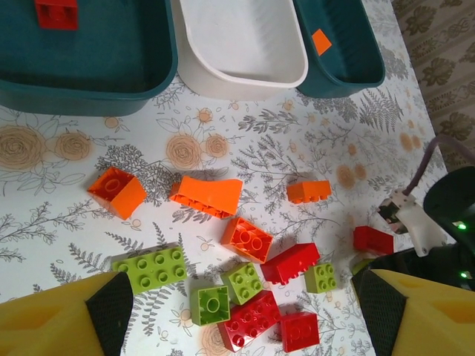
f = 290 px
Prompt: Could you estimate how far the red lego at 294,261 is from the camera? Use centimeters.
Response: 31.8 cm, roughly.

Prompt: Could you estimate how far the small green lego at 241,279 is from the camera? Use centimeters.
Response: 29.2 cm, roughly.

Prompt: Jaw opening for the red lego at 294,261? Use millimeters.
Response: Looks like 32 mm.

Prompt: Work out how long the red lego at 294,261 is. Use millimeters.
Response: Best guess, 70 mm.

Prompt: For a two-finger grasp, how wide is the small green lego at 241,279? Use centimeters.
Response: I'd put it at 3.3 cm.

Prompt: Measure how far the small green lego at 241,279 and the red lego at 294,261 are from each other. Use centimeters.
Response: It's about 6.5 cm.

